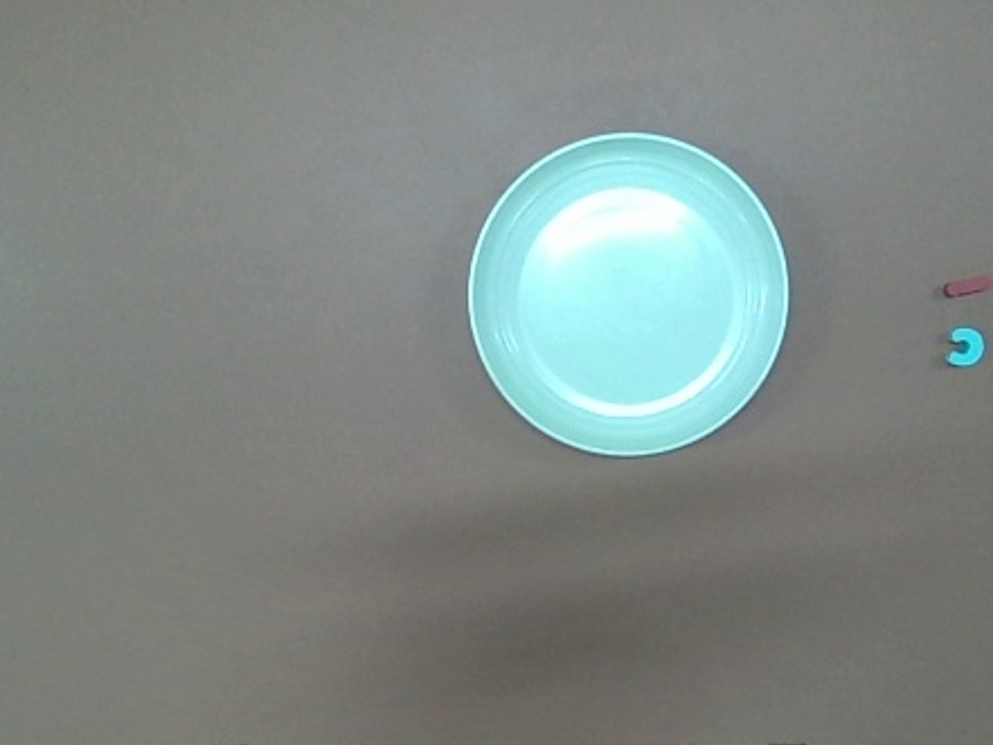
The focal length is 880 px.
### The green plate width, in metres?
0.196 m.

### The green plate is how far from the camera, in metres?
0.554 m.

